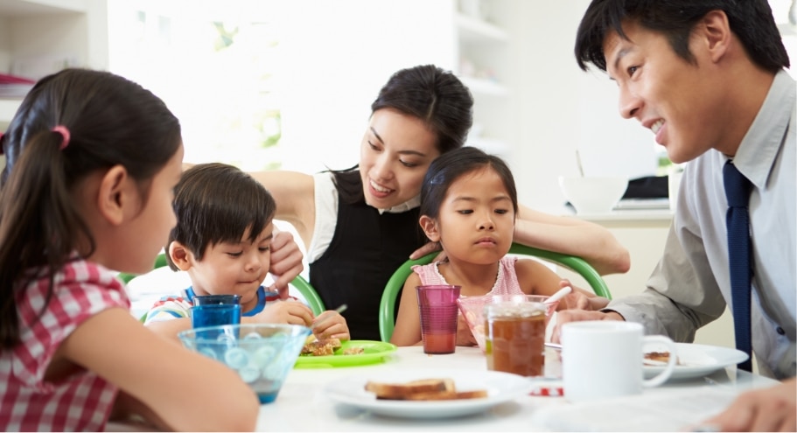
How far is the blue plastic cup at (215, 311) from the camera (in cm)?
121.2
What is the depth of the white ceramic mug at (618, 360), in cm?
96.0
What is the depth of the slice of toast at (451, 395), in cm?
94.4
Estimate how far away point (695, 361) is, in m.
1.183
